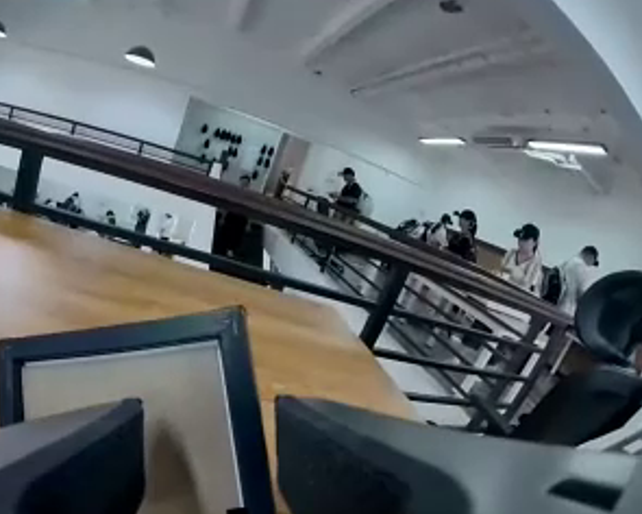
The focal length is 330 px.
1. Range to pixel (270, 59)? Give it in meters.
4.97m or so.
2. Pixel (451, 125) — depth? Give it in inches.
Maybe 223in.
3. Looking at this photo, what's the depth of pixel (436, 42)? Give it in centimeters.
I'd say 376cm.
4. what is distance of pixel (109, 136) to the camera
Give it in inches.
Somewhere near 182in.
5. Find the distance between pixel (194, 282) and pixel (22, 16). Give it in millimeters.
Around 6242mm, point to point.
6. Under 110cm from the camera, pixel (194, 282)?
Yes.
